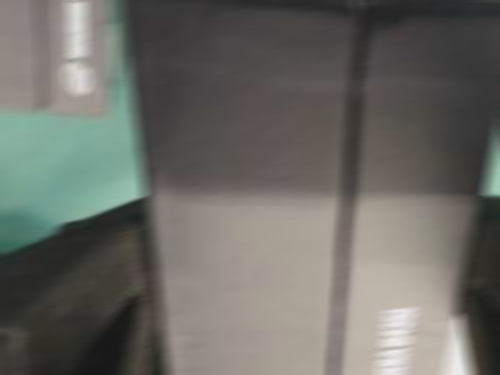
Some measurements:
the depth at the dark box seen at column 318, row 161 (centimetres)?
About 12.4 centimetres
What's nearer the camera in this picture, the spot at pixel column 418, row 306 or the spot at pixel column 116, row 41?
The spot at pixel column 418, row 306
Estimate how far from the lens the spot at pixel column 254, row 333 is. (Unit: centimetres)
About 14.9 centimetres
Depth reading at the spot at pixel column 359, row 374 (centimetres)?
About 15.4 centimetres
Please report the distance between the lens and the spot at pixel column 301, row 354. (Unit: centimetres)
About 15.2 centimetres
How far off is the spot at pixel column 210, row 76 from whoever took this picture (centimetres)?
About 11.2 centimetres
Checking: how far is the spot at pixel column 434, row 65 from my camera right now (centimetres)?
About 11.2 centimetres
